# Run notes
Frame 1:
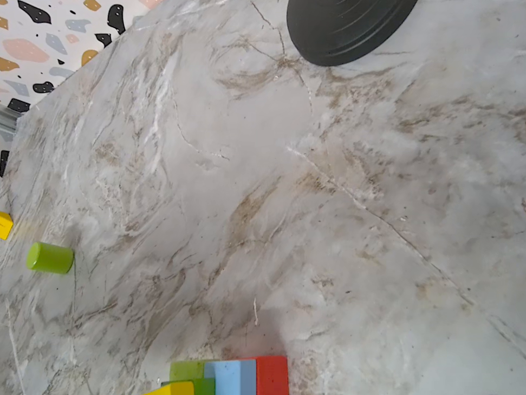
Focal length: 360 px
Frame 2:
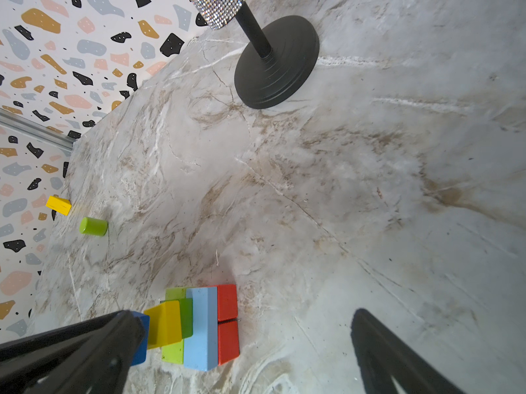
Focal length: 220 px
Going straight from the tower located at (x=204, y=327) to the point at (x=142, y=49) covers 21.3 in.
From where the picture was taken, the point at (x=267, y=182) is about 9.8 in away.
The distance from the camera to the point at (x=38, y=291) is 20.3 in.
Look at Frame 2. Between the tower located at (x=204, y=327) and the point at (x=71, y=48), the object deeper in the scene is the point at (x=71, y=48).
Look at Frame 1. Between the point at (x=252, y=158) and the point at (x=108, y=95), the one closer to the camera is the point at (x=252, y=158).
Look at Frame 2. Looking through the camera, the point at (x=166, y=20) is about 16.6 in away.
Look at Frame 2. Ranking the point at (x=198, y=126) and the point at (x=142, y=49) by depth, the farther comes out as the point at (x=142, y=49).
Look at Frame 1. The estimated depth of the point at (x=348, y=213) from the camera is 9.2 in.
